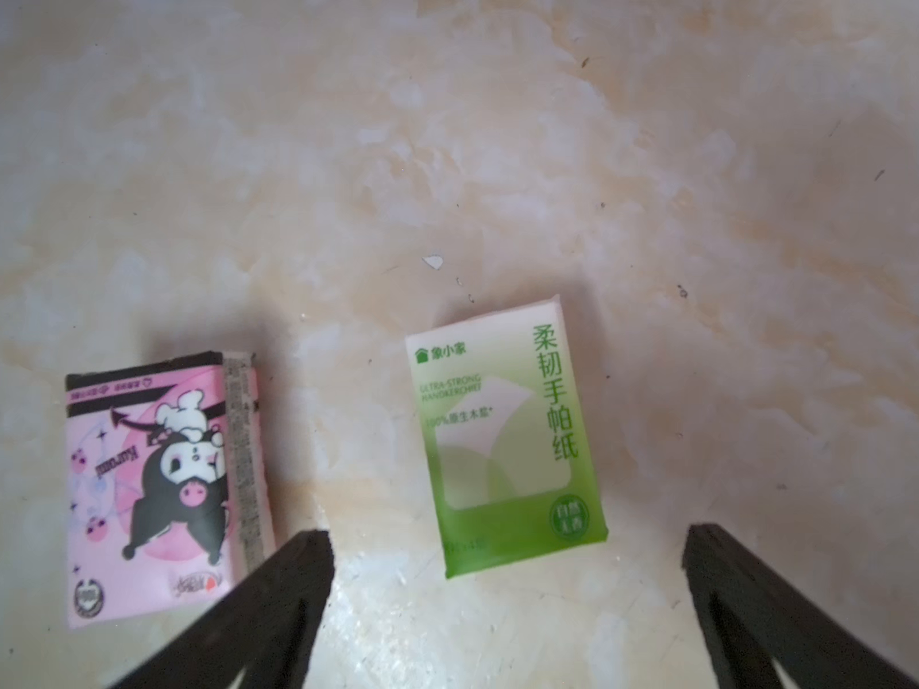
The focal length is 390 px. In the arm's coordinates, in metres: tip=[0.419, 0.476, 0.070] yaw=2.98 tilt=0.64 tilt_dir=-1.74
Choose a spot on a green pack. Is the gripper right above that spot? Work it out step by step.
Green pack: pixel (502, 422)
Going straight down, the gripper lands at: (503, 532)
Gap right in the image ≈ -0.001 m
Gap up in the image ≈ 0.030 m
Image right, in the arm's axes = (cos(yaw), sin(yaw)) = (cos(2.98), sin(2.98)) = (-0.987, 0.161)
Image up, in the arm's axes = (-sin(yaw), cos(yaw)) = (-0.161, -0.987)
Move = gap right * image right + gap up * image up = -0.001 * (-0.987, 0.161) + 0.030 * (-0.161, -0.987) = (-0.004, -0.030) m
Target = tip + move = (0.419, 0.476) + (-0.004, -0.030) = (0.415, 0.446) m
Distance to move = sqrt((-0.004)^2 + (-0.030)^2) = 0.030 m
Lined up (within 0.02 m)? 0.030 >= 0.02, so no
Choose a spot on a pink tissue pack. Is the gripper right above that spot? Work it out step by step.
Pink tissue pack: pixel (169, 515)
Going straight down, the gripper lands at: (503, 532)
Gap right in the image ≈ -0.105 m
Gap up in the image ≈ 0.003 m
Image right, in the arm's axes = (cos(yaw), sin(yaw)) = (cos(2.98), sin(2.98)) = (-0.987, 0.161)
Image up, in the arm's axes = (-sin(yaw), cos(yaw)) = (-0.161, -0.987)
Move = gap right * image right + gap up * image up = -0.105 * (-0.987, 0.161) + 0.003 * (-0.161, -0.987) = (0.103, -0.020) m
Target = tip + move = (0.419, 0.476) + (0.103, -0.020) = (0.522, 0.456) m
Distance to move = sqrt(0.103^2 + (-0.020)^2) = 0.105 m
Lined up (within 0.02 m)? 0.105 >= 0.02, so no
